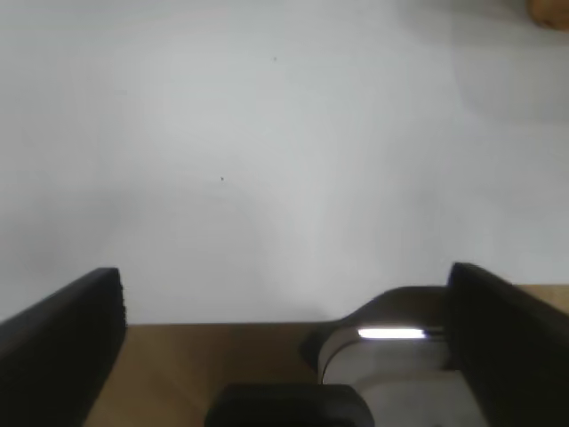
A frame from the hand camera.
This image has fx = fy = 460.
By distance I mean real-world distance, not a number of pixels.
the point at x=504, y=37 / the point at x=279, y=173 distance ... 7.6 in.
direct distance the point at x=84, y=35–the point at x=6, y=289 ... 7.3 in.
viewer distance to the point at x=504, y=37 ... 13.3 in.
